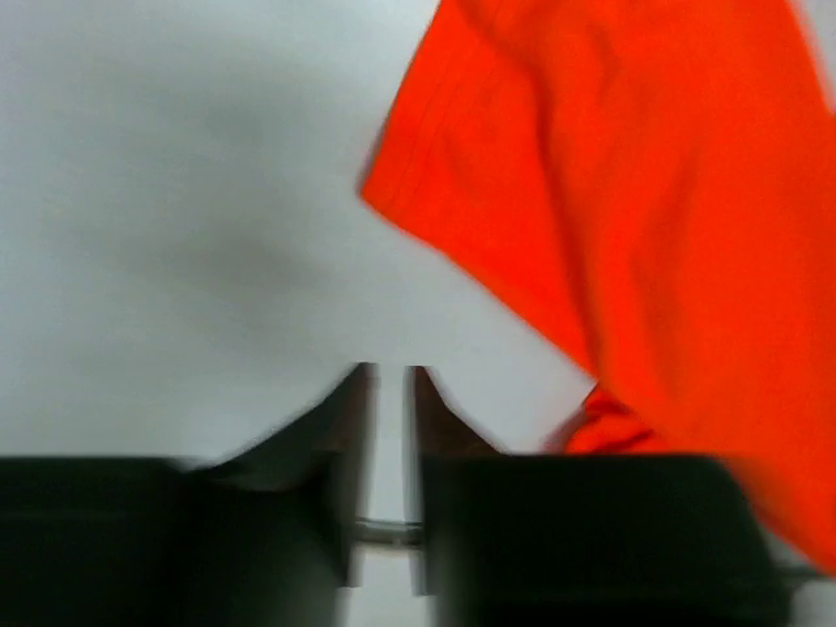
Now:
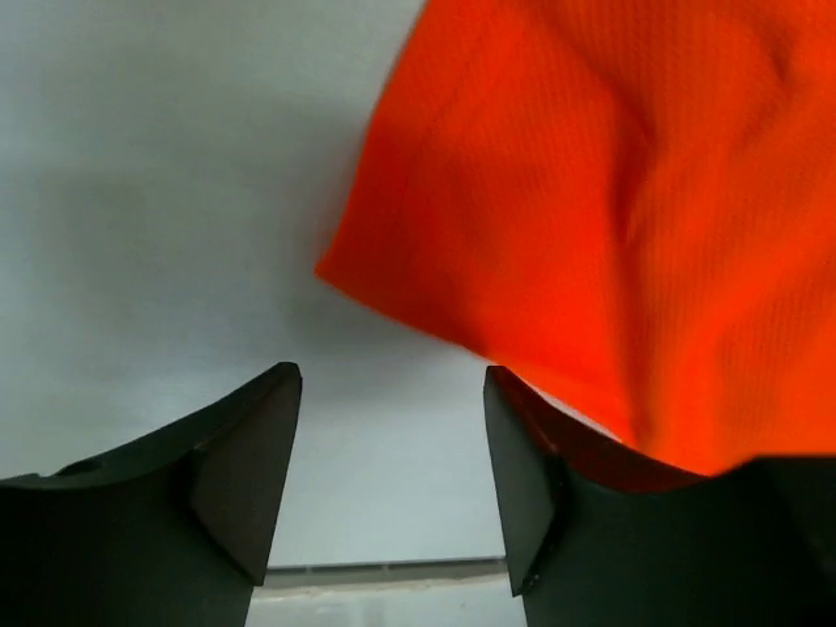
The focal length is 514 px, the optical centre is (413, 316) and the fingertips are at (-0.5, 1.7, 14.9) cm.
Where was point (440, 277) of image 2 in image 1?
[438, 208]
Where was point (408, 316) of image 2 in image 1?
[418, 230]
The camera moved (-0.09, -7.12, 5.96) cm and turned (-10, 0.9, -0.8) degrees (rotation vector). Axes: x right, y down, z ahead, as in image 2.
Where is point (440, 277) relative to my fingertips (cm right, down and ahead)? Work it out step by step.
In image 1: (438, 208)
Lens distortion: small
Corrected for the turn = (438, 208) rotated by (10, -0.9, 0.8) degrees = (433, 110)
Disparity in y = 110 - 277 = -167 px
Pixels from centre = 110 - 316 = -206 px
Depth = (focal length * move down - pixels from centre * move ahead) / disparity = (514 * (-7.12) - (-206) * 5.96) / (-167) = (-3659.68 - (-1227.76)) / (-167) = -2431.92 / (-167) = 14.6 cm
Right of the camera = (x - centre x) * depth / focal length = (440 - 413) * 14.6 / 514 = 0.8 cm
Down from the camera = (y - centre y) * depth / focal length = (277 - 316) * 14.6 / 514 = -1.1 cm
From the fingertips = (right, down, depth) - fingertips = (0.8, -1.1, 14.6) - (-0.5, 1.7, 14.9) = (1.3, -2.8, -0.3) cm
Is that point where the fingertips would close? no
